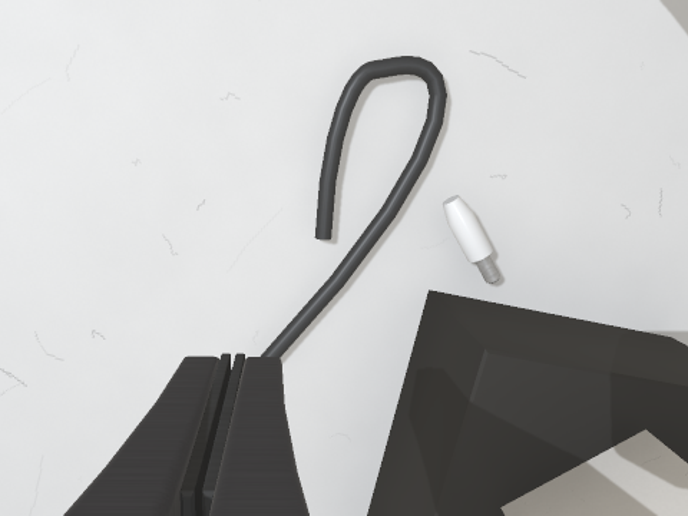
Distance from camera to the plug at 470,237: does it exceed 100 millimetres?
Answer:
Yep.
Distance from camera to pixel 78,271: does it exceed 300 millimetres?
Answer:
Nope.
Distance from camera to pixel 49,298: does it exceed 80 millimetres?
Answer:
Yep.
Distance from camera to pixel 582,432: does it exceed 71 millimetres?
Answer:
Yep.
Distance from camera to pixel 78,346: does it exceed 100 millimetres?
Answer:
Yep.
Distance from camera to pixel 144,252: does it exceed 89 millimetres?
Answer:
Yep.
